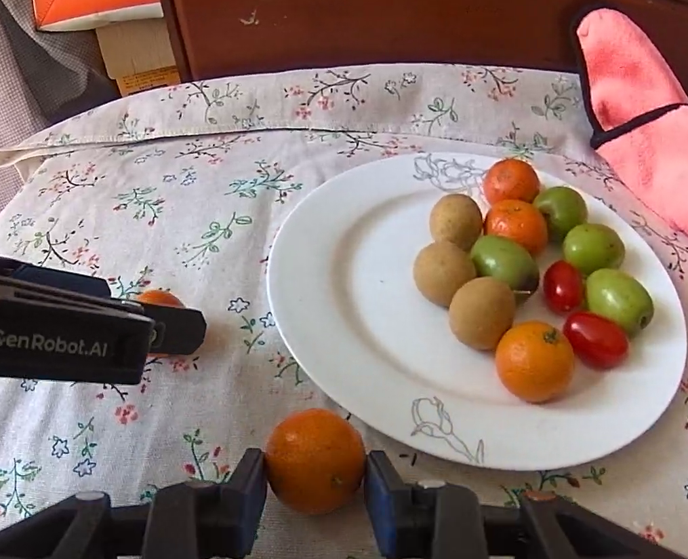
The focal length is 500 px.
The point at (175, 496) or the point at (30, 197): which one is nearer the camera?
point at (175, 496)
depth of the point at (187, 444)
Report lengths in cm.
18.7
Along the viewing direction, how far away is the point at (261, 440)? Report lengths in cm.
18.6
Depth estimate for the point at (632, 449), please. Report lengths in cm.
17.4
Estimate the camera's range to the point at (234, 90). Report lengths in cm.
36.3
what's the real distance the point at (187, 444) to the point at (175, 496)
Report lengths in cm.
11.1
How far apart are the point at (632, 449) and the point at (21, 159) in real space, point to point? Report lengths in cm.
49.8
